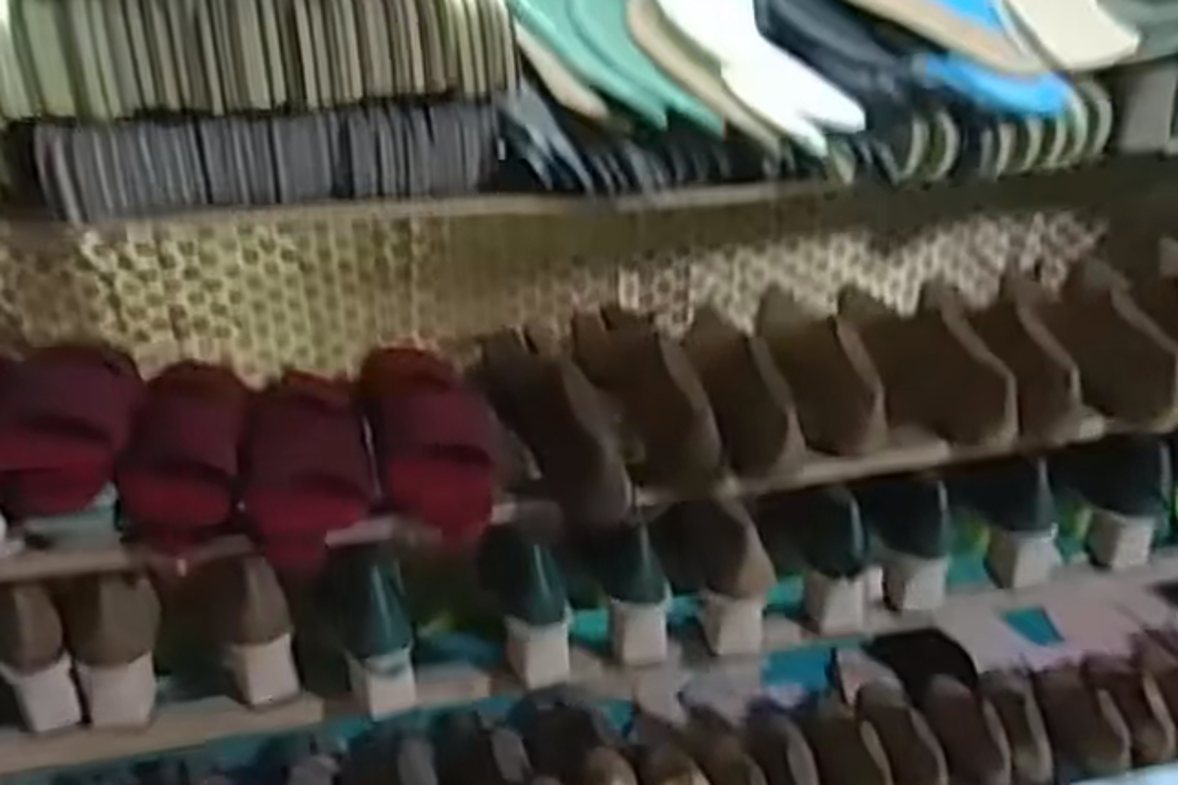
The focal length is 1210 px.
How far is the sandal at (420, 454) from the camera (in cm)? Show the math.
Endpoints: (410, 345), (456, 540)
True span ≈ 15.8 cm
Apparent span = √((456 − 410)² + (540 − 345)²) = 200 px
Distance from the camera = focal length × true span ÷ apparent span = 1210 × 15.8 ÷ 200 = 95.6 cm
